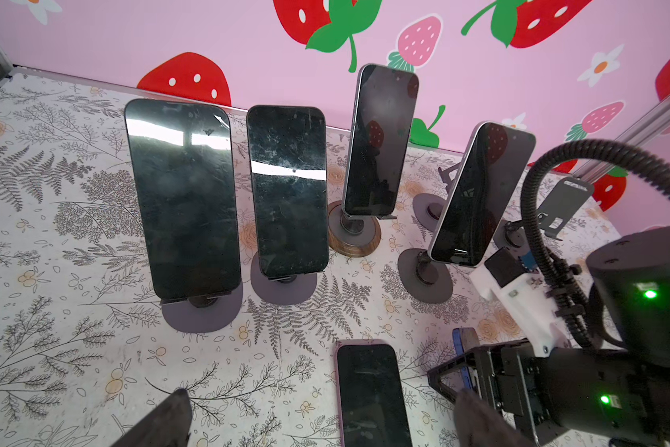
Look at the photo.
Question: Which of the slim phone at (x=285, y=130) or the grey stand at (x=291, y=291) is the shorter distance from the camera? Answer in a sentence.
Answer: Out of the slim phone at (x=285, y=130) and the grey stand at (x=291, y=291), closest to the camera is the slim phone.

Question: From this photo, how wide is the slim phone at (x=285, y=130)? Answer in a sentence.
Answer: The slim phone at (x=285, y=130) measures 6.9 centimeters across.

